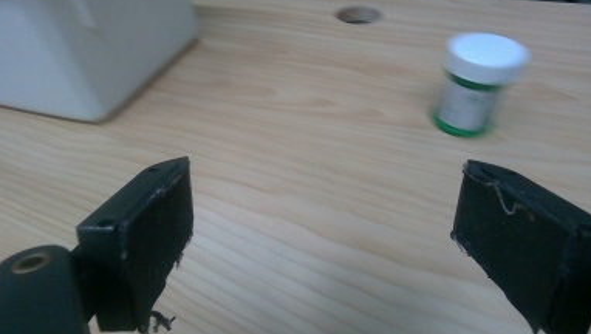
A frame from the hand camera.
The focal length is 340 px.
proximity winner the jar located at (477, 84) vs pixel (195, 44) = jar located at (477, 84)
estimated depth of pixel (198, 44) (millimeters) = 339
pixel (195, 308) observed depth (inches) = 6.1
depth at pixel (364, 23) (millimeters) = 350
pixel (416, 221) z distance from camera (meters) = 0.182
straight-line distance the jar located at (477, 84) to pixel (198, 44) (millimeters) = 262
